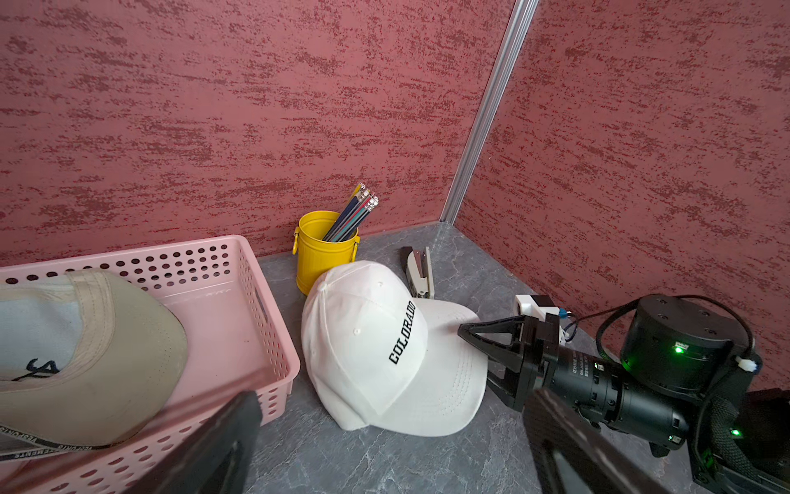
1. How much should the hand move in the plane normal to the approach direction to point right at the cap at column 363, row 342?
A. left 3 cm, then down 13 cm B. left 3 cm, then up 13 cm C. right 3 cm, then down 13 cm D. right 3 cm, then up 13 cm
A
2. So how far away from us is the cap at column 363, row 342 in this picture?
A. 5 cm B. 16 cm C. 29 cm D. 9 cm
C
